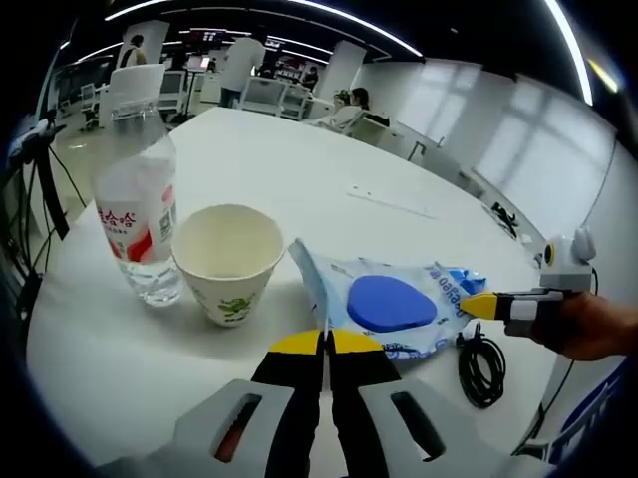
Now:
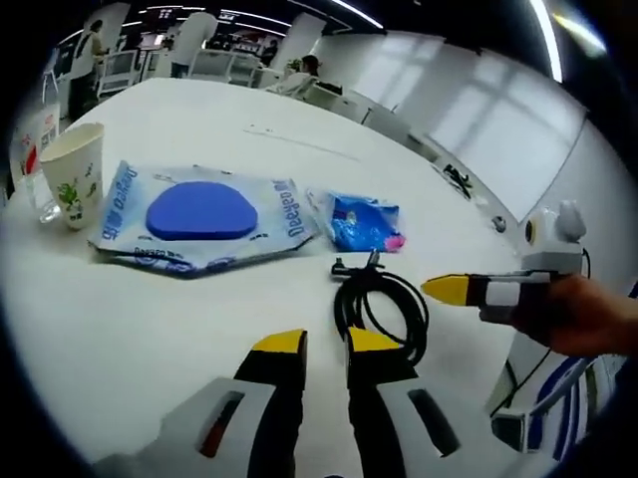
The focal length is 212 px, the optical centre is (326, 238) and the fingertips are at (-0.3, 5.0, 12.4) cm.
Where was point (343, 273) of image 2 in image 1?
[461, 343]
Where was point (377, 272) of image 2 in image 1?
[481, 339]
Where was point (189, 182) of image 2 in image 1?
[366, 276]
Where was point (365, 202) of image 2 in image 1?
[462, 275]
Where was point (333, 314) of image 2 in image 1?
[459, 379]
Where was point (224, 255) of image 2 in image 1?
[434, 340]
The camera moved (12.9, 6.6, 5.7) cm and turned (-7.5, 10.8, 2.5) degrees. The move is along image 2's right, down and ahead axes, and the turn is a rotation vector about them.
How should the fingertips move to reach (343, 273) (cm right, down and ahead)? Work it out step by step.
In image 1: (461, 343)
Lens distortion: too large to triangulate
Estimated depth ≈ 20.2 cm
Right of the camera = (x - centre x) * depth / focal length = (343 - 326) * 20.2 / 212 = 1.6 cm
Down from the camera = (y - centre y) * depth / focal length = (273 - 238) * 20.2 / 212 = 3.3 cm
Offset = (right, down, depth) - fingertips = (1.6, 3.3, 20.2) - (-0.3, 5.0, 12.4) = (1.9, -1.7, 7.8) cm
Is that point where the fingertips would close? no
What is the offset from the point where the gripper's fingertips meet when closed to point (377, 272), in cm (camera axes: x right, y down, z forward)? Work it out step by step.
In image 1: (481, 339)
Lens distortion: too large to triangulate
Estimated depth ≈ 21.2 cm
Right of the camera ≈ 5.3 cm
Down from the camera ≈ 3.4 cm
Offset = (right, down, depth) - fingertips = (5.3, 3.4, 21.2) - (-0.3, 5.0, 12.4) = (5.6, -1.6, 8.8) cm
Is that point where the fingertips would close? no
